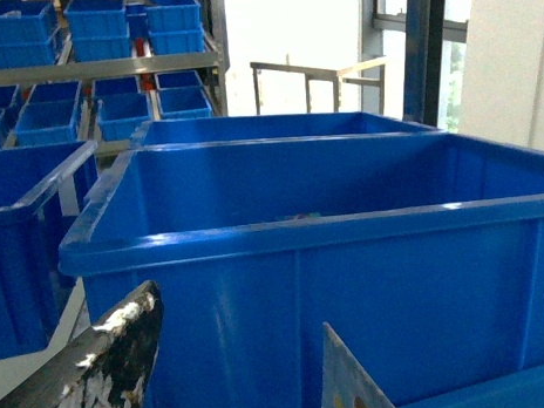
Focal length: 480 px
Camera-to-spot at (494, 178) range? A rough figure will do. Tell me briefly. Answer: The camera depth at the spot at (494, 178) is 586 mm.
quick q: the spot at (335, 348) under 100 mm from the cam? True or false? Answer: False.
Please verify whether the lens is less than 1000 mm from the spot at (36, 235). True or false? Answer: True.
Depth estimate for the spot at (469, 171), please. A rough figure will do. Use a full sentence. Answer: Measured from the camera, the spot at (469, 171) is 639 mm away.
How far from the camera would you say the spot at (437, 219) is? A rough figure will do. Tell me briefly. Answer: The spot at (437, 219) sits 318 mm from the camera.
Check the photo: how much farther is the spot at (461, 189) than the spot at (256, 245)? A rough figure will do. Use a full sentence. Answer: The camera's distance to the spot at (461, 189) is greater than its distance to the spot at (256, 245) by 365 mm.
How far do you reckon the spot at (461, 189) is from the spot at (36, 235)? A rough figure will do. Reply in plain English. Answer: Straight-line distance, the spot at (461, 189) to the spot at (36, 235): 541 mm.
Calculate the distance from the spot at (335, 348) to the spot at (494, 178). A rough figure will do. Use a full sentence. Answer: From the spot at (335, 348) to the spot at (494, 178) it is 453 mm.
